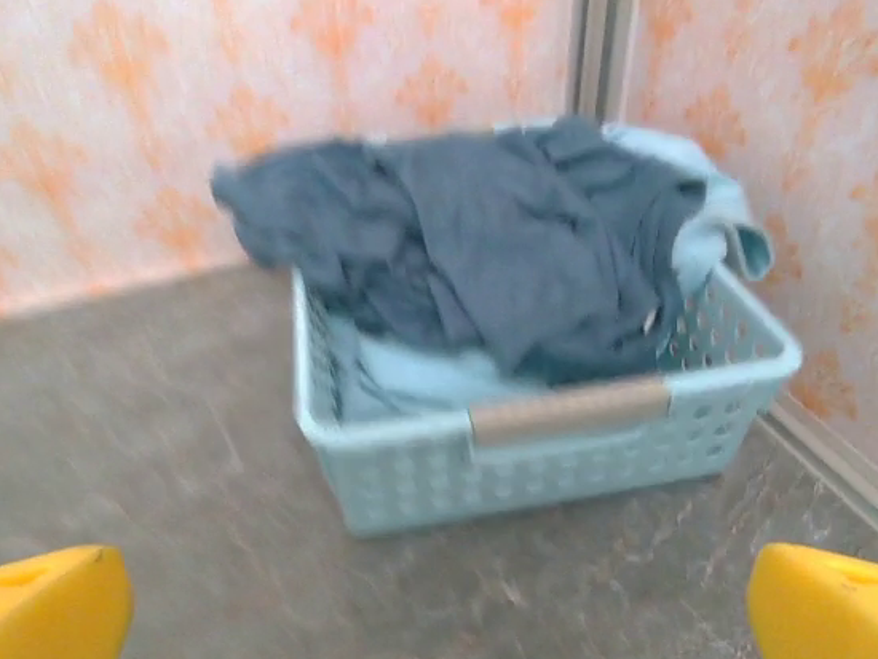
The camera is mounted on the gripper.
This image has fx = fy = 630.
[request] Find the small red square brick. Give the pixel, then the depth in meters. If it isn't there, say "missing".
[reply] missing
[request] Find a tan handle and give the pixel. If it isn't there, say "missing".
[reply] (567, 414)
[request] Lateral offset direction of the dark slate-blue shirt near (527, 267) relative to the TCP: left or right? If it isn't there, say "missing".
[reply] Right.
